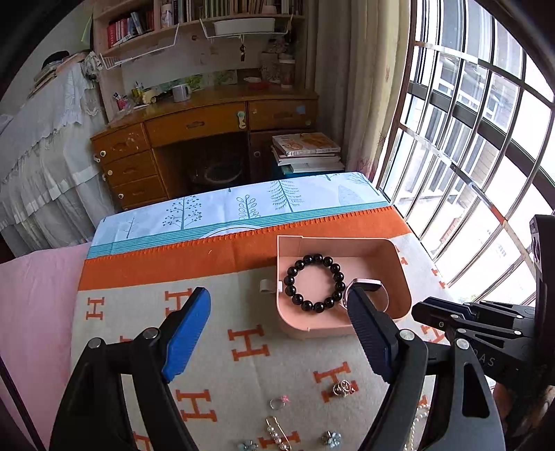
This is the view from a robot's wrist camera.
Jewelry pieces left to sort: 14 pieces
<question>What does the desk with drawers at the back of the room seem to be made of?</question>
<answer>Brown wood</answer>
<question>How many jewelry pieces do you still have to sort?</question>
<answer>I still have 14 pieces of jewelry to sort.</answer>
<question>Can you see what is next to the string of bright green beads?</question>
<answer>The string of beads I can see is black, not bright green.</answer>
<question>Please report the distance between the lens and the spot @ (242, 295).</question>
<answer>287 millimetres</answer>
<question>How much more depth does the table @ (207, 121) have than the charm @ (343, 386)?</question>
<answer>652 millimetres</answer>
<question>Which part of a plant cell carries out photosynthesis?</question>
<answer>The chloroplast</answer>
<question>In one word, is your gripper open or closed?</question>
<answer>Open</answer>
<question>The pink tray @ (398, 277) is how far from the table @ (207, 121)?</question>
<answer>964 millimetres</answer>
